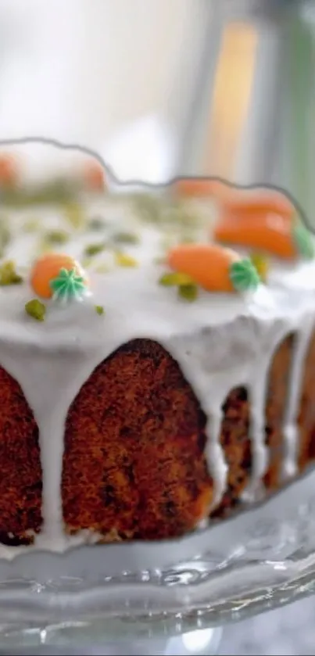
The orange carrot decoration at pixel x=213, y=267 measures 1.2 cm across.
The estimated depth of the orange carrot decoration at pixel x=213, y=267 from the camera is 34.7 cm.
